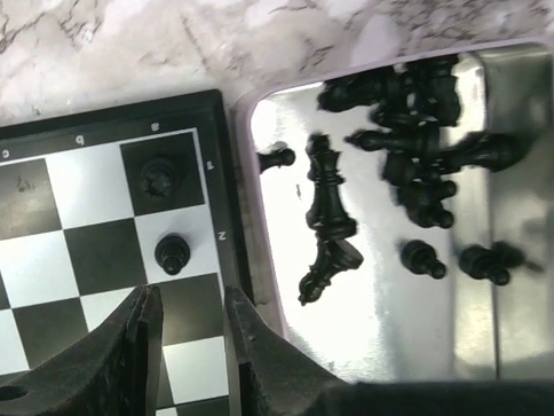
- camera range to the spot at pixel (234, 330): 10.5cm
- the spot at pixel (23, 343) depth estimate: 21.2cm
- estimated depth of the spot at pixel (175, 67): 21.7cm
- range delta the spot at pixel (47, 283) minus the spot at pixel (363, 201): -3.5cm
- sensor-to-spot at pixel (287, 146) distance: 23.1cm
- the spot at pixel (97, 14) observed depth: 20.6cm
